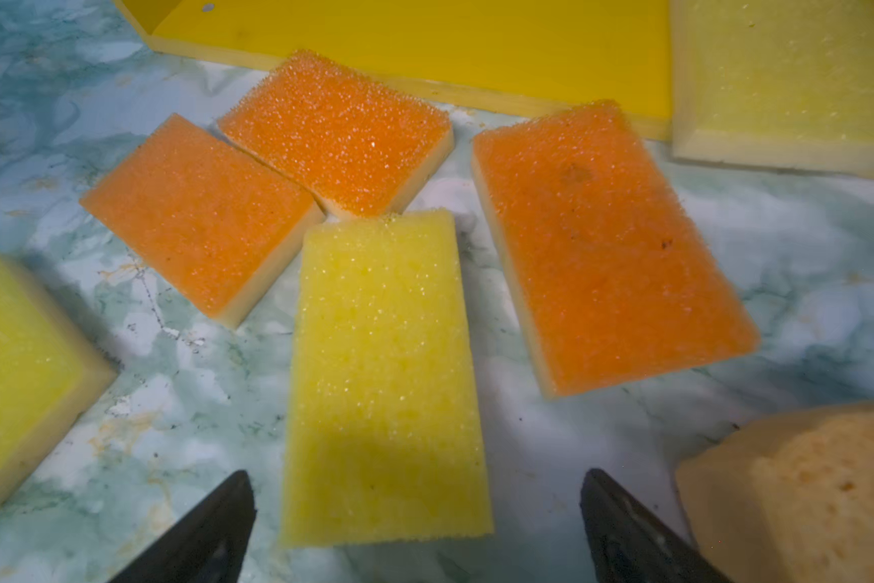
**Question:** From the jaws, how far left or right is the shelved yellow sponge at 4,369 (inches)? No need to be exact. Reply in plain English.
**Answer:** To line the gripper up with the shelved yellow sponge at 4,369, it needs to move 7 in to the left.

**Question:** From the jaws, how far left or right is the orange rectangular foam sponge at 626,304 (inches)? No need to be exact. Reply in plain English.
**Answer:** To line the gripper up with the orange rectangular foam sponge at 626,304, it needs to move 3 in to the right.

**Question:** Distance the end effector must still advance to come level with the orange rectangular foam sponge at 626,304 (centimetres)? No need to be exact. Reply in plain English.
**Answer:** The along-axis distance from the fingertips to the orange rectangular foam sponge at 626,304 works out to 5 cm.

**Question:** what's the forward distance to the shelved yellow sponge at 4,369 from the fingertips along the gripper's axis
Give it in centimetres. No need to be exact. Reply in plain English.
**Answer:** Counting only the direction the gripper points, the shelved yellow sponge at 4,369 is ahead of the jaw tips by 6 cm.

